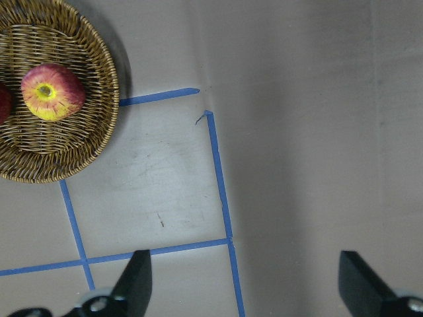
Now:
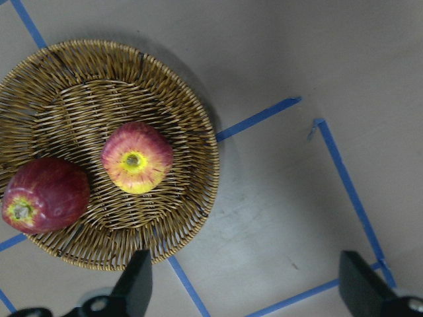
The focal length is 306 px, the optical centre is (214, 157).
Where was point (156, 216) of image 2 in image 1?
[61, 150]
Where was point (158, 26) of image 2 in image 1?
[104, 0]
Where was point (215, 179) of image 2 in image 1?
[109, 128]
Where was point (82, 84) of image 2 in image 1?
[31, 25]
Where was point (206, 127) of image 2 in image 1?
[114, 86]
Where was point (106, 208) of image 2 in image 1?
[21, 130]
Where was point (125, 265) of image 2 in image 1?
[19, 178]
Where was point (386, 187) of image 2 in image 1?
[247, 180]
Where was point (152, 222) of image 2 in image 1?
[56, 153]
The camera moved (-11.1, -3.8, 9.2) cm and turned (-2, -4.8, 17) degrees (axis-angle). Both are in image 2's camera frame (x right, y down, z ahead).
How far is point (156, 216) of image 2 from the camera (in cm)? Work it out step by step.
In image 1: (61, 150)
Lens distortion: small
Without the rotation = (61, 150) rotated by (2, 4.8, -17) degrees = (94, 180)
Parallax in x = 94 - 156 = -62 px
Pixels from centre = 94 - 214 = -120 px
Depth = (focal length · move right - pixels from centre · move ahead) / parallax = (306 · (-11.1) - (-120) · 9.2) / (-62) = (-3396.6 - (-1104)) / (-62) = -2292.6 / (-62) = 37.0 cm
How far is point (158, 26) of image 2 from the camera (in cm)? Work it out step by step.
In image 1: (104, 0)
Lens distortion: small
Without the rotation = (104, 0) rotated by (2, 4.8, -17) degrees = (89, 27)
Parallax in x = 89 - 158 = -69 px
Pixels from centre = 89 - 214 = -125 px
Depth = (focal length · move right - pixels from centre · move ahead) / parallax = (306 · (-11.1) - (-125) · 9.2) / (-69) = (-3396.6 - (-1150)) / (-69) = -2246.6 / (-69) = 32.6 cm
